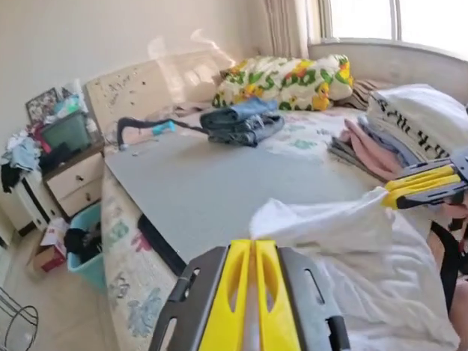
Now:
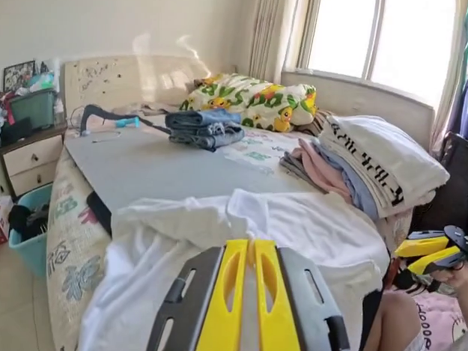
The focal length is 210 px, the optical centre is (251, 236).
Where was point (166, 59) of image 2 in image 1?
[186, 56]
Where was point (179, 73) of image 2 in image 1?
[203, 68]
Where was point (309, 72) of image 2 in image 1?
[336, 40]
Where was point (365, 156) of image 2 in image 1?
[421, 134]
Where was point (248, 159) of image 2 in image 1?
[294, 149]
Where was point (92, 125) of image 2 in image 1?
[129, 137]
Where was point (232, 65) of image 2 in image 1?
[254, 48]
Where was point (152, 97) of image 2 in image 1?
[182, 97]
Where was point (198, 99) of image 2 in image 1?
[229, 91]
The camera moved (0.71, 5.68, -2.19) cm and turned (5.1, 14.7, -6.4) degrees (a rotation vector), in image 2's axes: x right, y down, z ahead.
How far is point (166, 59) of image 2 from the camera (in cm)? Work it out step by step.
In image 1: (186, 56)
Lens distortion: too large to triangulate
Depth ≈ 158.2 cm
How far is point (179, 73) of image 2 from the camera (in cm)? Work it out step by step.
In image 1: (203, 68)
Lens distortion: too large to triangulate
Depth ≈ 174.5 cm
